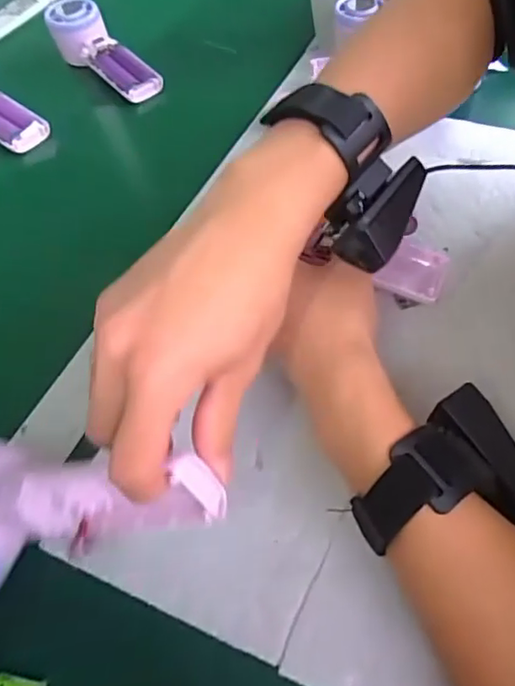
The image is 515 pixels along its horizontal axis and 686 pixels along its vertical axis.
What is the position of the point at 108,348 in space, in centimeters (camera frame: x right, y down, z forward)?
(-5.4, -0.2, 23.6)

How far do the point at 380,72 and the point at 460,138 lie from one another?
179mm

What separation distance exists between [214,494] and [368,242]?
137mm

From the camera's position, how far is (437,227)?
15.36 inches

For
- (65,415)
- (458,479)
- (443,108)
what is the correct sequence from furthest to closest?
(65,415) → (443,108) → (458,479)

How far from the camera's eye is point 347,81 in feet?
0.926

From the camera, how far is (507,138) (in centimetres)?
41.9

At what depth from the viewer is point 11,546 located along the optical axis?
1.040ft

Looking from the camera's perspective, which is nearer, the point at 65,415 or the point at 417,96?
the point at 417,96

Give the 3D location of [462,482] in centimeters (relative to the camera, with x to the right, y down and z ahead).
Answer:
(9.0, 5.7, 24.3)

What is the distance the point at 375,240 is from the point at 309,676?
0.201 meters

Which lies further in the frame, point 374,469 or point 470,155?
point 470,155

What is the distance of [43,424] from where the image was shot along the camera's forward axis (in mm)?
401

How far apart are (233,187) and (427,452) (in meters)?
0.145

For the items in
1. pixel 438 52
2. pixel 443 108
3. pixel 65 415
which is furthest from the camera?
pixel 65 415

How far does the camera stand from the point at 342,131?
24.9cm

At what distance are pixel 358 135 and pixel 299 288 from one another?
90mm

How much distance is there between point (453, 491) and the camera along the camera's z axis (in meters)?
0.239

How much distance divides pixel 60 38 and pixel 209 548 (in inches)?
21.55

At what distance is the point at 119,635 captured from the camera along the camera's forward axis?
0.369 metres

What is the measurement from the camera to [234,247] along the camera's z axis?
24.0 cm

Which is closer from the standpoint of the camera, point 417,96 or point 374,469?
point 374,469

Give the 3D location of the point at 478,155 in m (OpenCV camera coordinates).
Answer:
(0.184, -0.157, 0.418)
